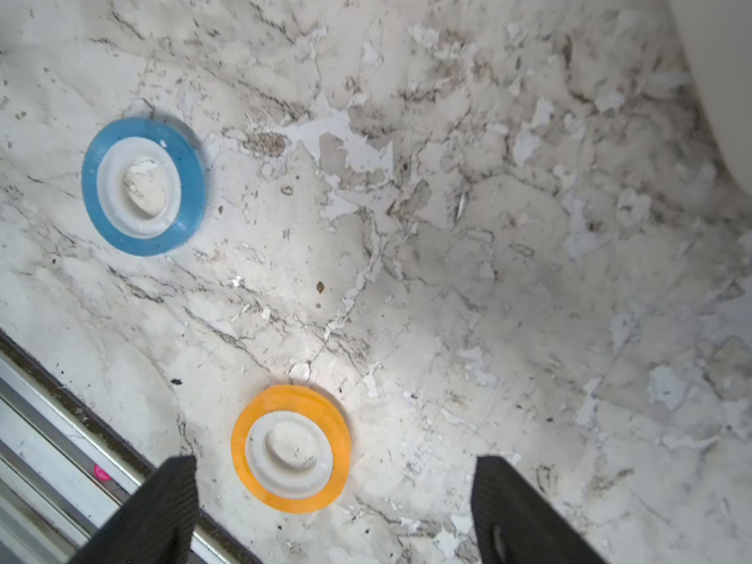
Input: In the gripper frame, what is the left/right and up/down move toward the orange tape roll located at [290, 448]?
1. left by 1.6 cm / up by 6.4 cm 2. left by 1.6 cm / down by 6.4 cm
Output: 2. left by 1.6 cm / down by 6.4 cm
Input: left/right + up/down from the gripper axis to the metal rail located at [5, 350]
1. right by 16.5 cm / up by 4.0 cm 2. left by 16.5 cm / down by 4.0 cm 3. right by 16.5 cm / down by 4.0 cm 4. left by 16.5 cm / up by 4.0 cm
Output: 2. left by 16.5 cm / down by 4.0 cm
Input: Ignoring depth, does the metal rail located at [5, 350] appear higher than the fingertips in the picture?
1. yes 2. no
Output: 1. yes
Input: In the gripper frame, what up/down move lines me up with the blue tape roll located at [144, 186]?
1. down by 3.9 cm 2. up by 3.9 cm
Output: 2. up by 3.9 cm
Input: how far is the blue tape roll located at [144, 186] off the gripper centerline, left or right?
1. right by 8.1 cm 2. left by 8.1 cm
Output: 2. left by 8.1 cm
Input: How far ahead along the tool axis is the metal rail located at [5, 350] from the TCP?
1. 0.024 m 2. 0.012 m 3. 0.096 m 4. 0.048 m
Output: 3. 0.096 m
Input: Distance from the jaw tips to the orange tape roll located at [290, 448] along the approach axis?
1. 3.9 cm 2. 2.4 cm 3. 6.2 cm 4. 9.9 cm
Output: 3. 6.2 cm
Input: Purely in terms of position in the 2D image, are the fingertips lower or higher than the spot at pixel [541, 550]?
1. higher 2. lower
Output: 1. higher
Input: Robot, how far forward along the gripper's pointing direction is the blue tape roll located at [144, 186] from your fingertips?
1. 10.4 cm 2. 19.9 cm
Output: 1. 10.4 cm
